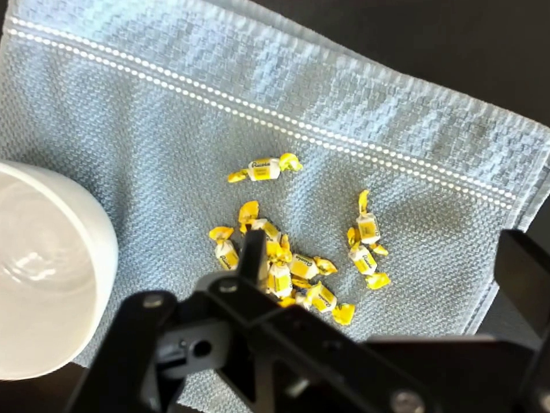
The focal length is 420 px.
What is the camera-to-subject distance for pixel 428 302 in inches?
13.40

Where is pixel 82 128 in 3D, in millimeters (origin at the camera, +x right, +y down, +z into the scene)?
(-145, -59, 333)

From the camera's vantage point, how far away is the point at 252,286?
116mm

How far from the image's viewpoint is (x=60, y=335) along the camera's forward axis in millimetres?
350

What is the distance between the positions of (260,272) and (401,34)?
234mm

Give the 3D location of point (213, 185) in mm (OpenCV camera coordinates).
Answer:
(-47, -16, 332)

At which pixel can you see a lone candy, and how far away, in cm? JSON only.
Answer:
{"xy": [264, 170], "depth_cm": 31.4}

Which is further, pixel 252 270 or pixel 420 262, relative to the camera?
pixel 420 262

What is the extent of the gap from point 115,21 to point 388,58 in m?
0.195

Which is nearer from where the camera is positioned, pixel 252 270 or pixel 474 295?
pixel 252 270

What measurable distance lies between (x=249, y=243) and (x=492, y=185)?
239 mm

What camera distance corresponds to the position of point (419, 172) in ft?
1.025

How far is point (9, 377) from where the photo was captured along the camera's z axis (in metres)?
0.320

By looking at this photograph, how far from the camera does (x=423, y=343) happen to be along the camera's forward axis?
0.094 m

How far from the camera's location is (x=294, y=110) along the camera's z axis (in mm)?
310

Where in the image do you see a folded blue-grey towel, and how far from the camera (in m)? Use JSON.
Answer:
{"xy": [163, 143], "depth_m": 0.327}

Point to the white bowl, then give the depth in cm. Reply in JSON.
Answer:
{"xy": [19, 264], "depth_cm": 36.7}

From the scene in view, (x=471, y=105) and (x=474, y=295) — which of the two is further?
(x=474, y=295)

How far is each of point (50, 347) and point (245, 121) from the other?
0.230 m

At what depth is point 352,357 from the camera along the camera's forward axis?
80 millimetres
